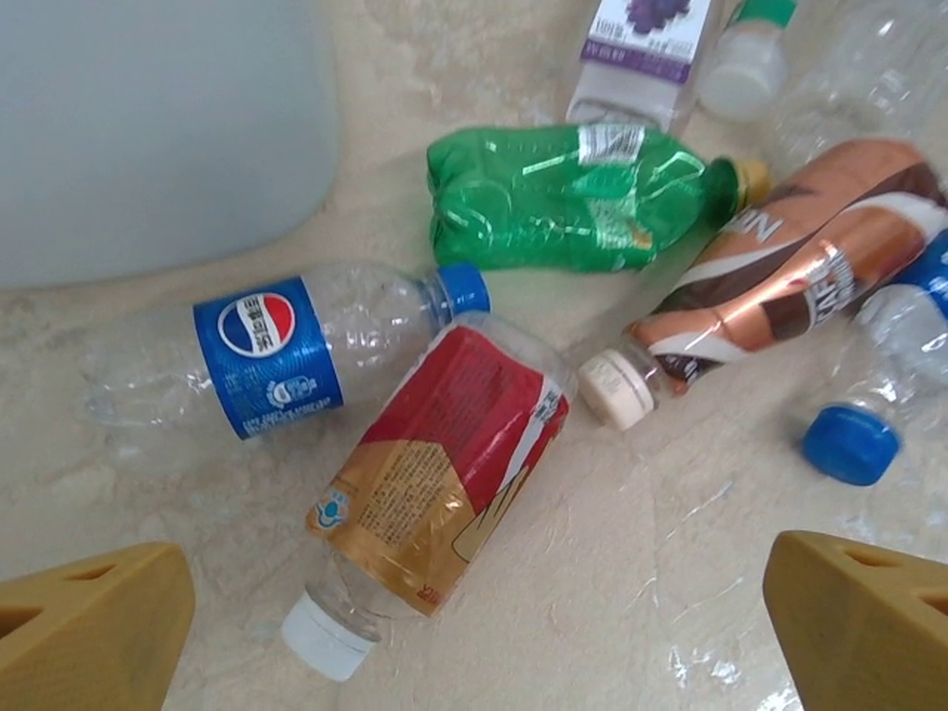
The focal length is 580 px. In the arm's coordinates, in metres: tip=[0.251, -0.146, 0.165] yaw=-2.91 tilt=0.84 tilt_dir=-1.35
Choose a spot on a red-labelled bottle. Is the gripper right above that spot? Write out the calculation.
Red-labelled bottle: pixel (437, 474)
Going straight down, the gripper lands at: (467, 575)
Error right in the image ≈ -0.010 m
Error up in the image ≈ 0.031 m
Image right, in the arm's axes = (cos(yaw), sin(yaw)) = (cos(-2.91), sin(-2.91)) = (-0.973, -0.230)
Image up, in the arm's axes = (-sin(yaw), cos(yaw)) = (0.230, -0.973)
Move = error right × image right + error up × image up = -0.010 × (-0.973, -0.230) + 0.031 × (0.230, -0.973) = (0.017, -0.028) m
Goal = tip + move = (0.251, -0.146) + (0.017, -0.028) = (0.268, -0.174) m
Distance to move = √(0.017² + (-0.028)²) = 0.033 m
Lined up (within 0.02 m)? 0.033 ≥ 0.02, so no
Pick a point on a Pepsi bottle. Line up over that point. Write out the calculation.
Pepsi bottle: pixel (267, 363)
Going straight down, the gripper lands at: (467, 575)
Error right in the image ≈ -0.072 m
Error up in the image ≈ 0.069 m
Image right, in the arm's axes = (cos(yaw), sin(yaw)) = (cos(-2.91), sin(-2.91)) = (-0.973, -0.230)
Image up, in the arm's axes = (-sin(yaw), cos(yaw)) = (0.230, -0.973)
Move = error right × image right + error up × image up = -0.072 × (-0.973, -0.230) + 0.069 × (0.230, -0.973) = (0.086, -0.051) m
Goal = tip + move = (0.251, -0.146) + (0.086, -0.051) = (0.337, -0.197) m
Distance to move = √(0.086² + (-0.051)²) = 0.100 m
Lined up already (within 0.02 m)? 0.100 ≥ 0.02, so no
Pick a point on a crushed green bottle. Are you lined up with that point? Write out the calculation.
Crushed green bottle: pixel (578, 193)
Going straight down, the gripper lands at: (467, 575)
Error right in the image ≈ 0.048 m
Error up in the image ≈ 0.160 m
Image right, in the arm's axes = (cos(yaw), sin(yaw)) = (cos(-2.91), sin(-2.91)) = (-0.973, -0.230)
Image up, in the arm's axes = (-sin(yaw), cos(yaw)) = (0.230, -0.973)
Move = error right × image right + error up × image up = 0.048 × (-0.973, -0.230) + 0.160 × (0.230, -0.973) = (-0.010, -0.167) m
Goal = tip + move = (0.251, -0.146) + (-0.010, -0.167) = (0.241, -0.313) m
Distance to move = √((-0.010)² + (-0.167)²) = 0.167 m
Lined up (within 0.02 m)? 0.167 ≥ 0.02, so no
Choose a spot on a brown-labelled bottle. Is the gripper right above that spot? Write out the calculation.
Brown-labelled bottle: pixel (770, 289)
Going straight down, the gripper lands at: (467, 575)
Error right in the image ≈ 0.117 m
Error up in the image ≈ 0.105 m
Image right, in the arm's axes = (cos(yaw), sin(yaw)) = (cos(-2.91), sin(-2.91)) = (-0.973, -0.230)
Image up, in the arm's axes = (-sin(yaw), cos(yaw)) = (0.230, -0.973)
Move = error right × image right + error up × image up = 0.117 × (-0.973, -0.230) + 0.105 × (0.230, -0.973) = (-0.090, -0.129) m
Goal = tip + move = (0.251, -0.146) + (-0.090, -0.129) = (0.161, -0.275) m
Distance to move = √((-0.090)² + (-0.129)²) = 0.157 m
Lined up (within 0.02 m)? 0.157 ≥ 0.02, so no
